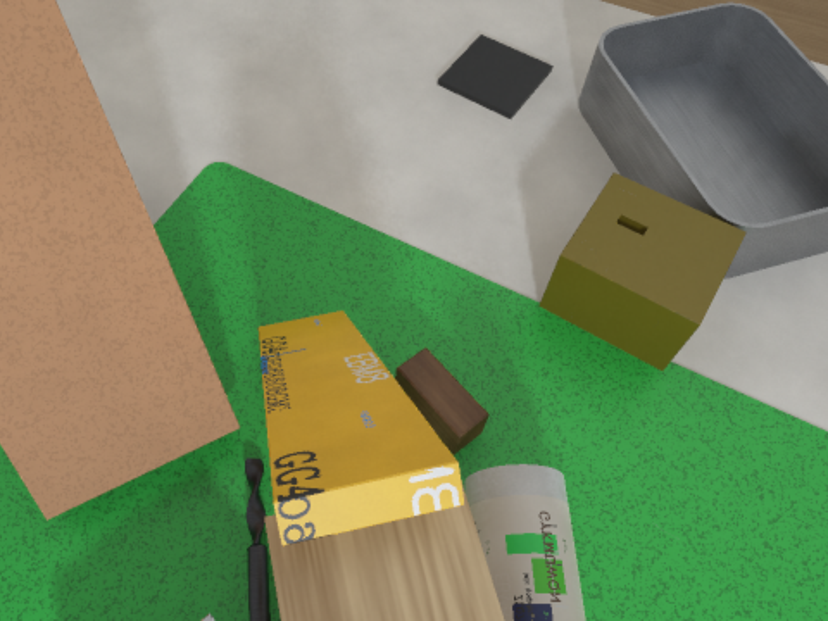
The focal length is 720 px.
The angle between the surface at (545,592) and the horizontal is 8 degrees.
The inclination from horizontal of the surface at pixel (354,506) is 42 degrees.
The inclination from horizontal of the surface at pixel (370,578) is 0 degrees.
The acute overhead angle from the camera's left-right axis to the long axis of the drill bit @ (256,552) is 82 degrees.
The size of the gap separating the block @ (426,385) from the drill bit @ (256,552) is 3.4 in.
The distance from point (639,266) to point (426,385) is 5.4 in.
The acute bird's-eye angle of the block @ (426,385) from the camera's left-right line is 50 degrees.
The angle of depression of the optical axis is 59 degrees.
